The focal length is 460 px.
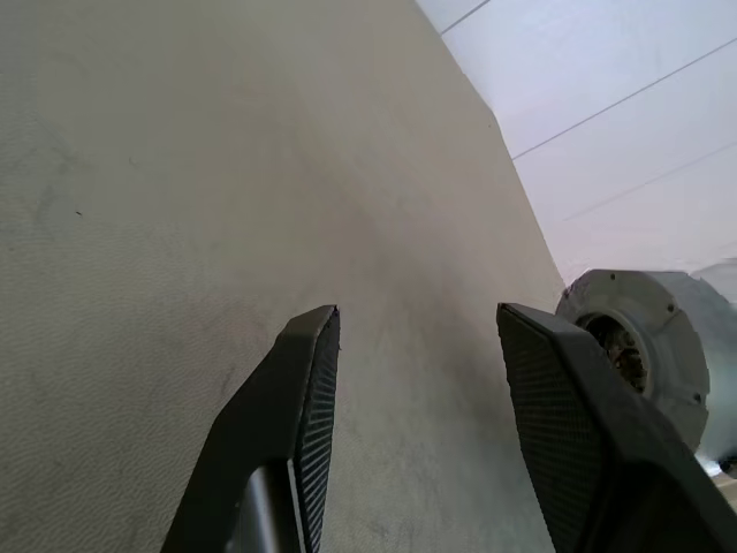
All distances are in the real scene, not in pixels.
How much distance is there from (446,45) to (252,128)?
0.61 m

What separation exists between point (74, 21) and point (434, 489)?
20.8cm

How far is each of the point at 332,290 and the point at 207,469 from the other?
0.13 m

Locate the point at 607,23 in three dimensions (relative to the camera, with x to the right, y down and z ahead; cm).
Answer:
(35.7, -38.2, 66.9)

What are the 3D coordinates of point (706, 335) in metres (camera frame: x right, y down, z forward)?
(0.130, 0.022, 0.172)

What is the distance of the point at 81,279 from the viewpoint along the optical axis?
109 millimetres

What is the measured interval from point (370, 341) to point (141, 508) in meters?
0.11

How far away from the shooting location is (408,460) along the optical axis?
175mm

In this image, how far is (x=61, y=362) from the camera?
0.10m

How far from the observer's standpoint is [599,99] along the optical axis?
75.3 cm

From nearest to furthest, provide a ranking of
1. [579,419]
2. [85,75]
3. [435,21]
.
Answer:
[579,419], [85,75], [435,21]

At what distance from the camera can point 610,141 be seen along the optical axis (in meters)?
0.80

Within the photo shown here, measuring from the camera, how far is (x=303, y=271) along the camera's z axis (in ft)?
0.59

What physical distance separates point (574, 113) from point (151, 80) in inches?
30.62

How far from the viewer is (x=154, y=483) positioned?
0.333 feet

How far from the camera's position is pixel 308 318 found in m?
0.10

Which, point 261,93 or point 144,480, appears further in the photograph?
point 261,93

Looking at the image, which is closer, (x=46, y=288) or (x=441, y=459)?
(x=46, y=288)

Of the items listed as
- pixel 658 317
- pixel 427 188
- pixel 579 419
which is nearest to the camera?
pixel 579 419

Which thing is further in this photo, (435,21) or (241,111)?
(435,21)

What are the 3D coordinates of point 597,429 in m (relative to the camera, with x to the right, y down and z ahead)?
(0.031, 0.020, 0.061)

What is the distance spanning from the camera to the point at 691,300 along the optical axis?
0.595 ft

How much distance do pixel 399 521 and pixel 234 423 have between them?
11.5cm
